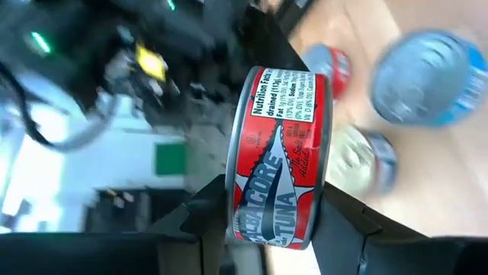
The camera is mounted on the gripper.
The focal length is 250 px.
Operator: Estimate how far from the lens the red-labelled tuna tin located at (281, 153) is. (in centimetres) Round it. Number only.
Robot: 8
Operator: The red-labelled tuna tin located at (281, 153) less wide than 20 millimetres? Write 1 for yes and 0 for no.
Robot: 0
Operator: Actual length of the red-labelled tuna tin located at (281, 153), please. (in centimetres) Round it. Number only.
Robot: 7
